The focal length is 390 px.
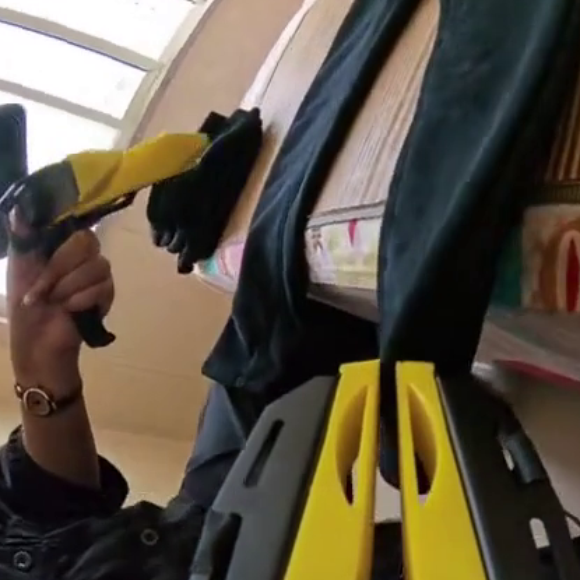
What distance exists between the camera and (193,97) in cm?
151.1

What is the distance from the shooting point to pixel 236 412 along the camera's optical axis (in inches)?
17.63

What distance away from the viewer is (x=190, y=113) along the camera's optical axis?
4.979 feet

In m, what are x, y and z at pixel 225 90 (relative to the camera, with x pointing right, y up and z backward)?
(-0.289, 0.816, -1.540)

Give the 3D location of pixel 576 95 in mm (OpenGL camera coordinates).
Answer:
(161, 129, -183)

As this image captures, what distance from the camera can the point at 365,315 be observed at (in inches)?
16.95

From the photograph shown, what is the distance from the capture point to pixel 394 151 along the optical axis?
333mm

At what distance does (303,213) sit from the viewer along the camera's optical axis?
433mm

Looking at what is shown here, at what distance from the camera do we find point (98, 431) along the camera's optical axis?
1.506 m

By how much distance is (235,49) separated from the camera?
1.525 meters

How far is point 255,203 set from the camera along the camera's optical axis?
2.188ft

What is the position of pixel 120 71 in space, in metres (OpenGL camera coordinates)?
(-0.759, 0.951, -1.543)
